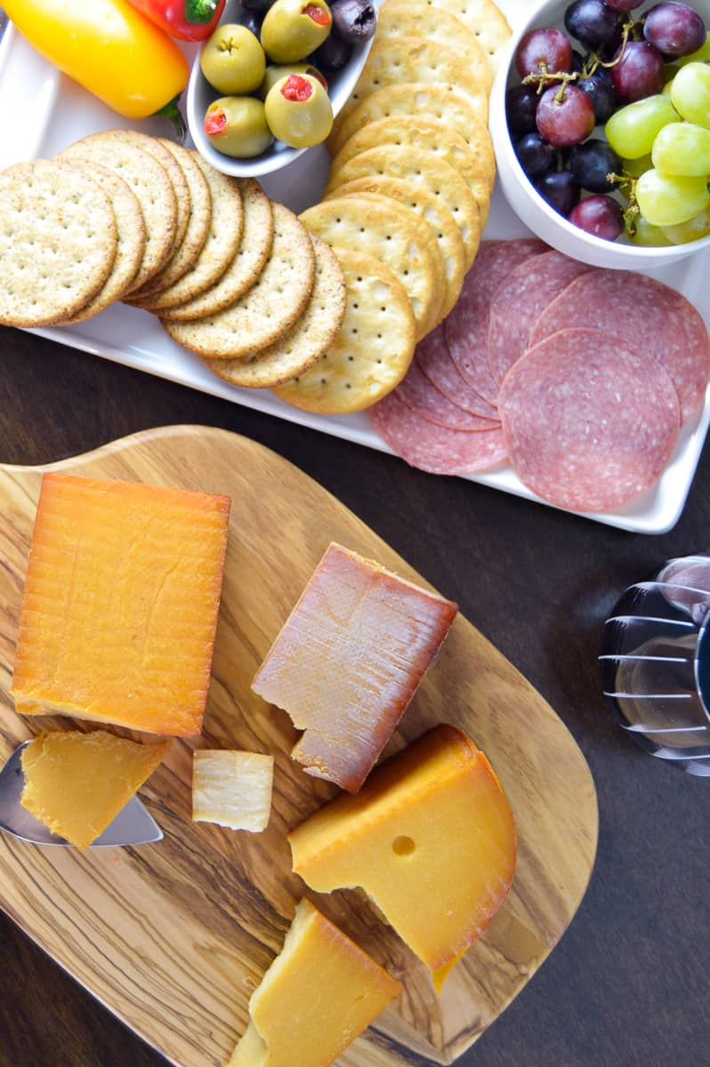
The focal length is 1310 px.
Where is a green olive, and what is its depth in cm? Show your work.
Location: (299, 111)
Edge pixels: (286, 76), (310, 146)
Size in pixels = sqrt((310 - 286)**2 + (146 - 76)**2) = 74 px
Actual size ~ 2.5 cm
Depth = focal length * actual size / size in pixels = 1310 * 2.5 / 74 = 44.3 cm
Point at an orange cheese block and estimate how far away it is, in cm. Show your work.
Location: (418, 845)
Edge pixels: (399, 753), (442, 982)
Size in pixels = sqrt((442 - 399)**2 + (982 - 753)**2) = 233 px
Actual size ~ 8.3 cm
Depth = focal length * actual size / size in pixels = 1310 * 8.3 / 233 = 46.7 cm
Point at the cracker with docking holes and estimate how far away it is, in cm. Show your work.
Location: (359, 345)
Edge pixels: (329, 413), (391, 272)
Size in pixels = sqrt((391 - 329)**2 + (413 - 272)**2) = 154 px
Actual size ~ 5.6 cm
Depth = focal length * actual size / size in pixels = 1310 * 5.6 / 154 = 47.6 cm
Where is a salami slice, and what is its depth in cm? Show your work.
Location: (588, 421)
Edge pixels: (539, 343), (637, 495)
Size in pixels = sqrt((637 - 539)**2 + (495 - 343)**2) = 181 px
Actual size ~ 6.7 cm
Depth = focal length * actual size / size in pixels = 1310 * 6.7 / 181 = 48.5 cm
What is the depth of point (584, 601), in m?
0.52
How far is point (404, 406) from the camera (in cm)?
49.1
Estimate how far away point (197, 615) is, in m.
0.46
